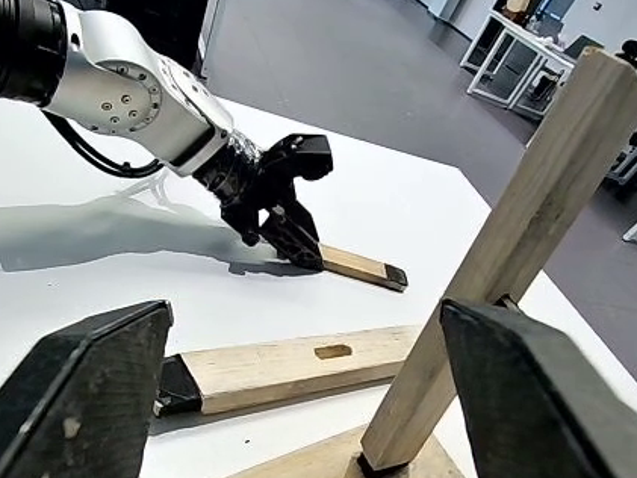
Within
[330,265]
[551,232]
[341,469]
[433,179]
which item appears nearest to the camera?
[551,232]

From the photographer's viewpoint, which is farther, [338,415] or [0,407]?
[338,415]

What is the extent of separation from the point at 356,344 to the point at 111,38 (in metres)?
0.255

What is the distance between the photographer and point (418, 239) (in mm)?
545

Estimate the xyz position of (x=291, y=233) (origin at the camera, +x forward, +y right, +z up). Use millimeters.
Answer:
(395, -23, 4)

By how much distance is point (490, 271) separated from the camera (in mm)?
186

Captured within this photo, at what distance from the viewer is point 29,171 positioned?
381 mm

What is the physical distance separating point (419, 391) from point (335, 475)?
7.0 cm

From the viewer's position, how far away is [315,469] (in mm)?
236

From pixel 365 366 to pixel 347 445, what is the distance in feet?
0.234

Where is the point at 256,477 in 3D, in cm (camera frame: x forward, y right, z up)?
(22.1, -3.1, -12.0)

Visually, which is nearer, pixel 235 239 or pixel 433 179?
pixel 235 239

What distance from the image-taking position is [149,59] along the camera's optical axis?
0.988 ft

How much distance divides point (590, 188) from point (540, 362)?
145 millimetres

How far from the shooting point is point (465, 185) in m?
0.743

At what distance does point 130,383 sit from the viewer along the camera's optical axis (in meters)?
0.080

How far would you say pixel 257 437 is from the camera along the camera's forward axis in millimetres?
265

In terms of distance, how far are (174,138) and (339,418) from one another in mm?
228

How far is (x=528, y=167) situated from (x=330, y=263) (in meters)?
0.268

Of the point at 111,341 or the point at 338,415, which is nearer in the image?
the point at 111,341

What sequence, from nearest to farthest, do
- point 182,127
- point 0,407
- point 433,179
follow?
point 0,407
point 182,127
point 433,179

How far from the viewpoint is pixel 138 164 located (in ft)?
1.457

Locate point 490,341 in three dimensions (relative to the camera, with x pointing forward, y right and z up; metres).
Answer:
(0.077, 0.029, -0.017)
